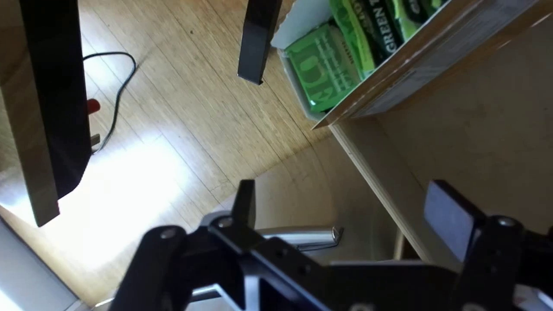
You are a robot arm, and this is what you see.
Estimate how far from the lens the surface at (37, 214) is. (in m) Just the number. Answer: 0.371
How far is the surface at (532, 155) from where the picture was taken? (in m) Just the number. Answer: 0.321
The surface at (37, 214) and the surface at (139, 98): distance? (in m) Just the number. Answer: 0.967
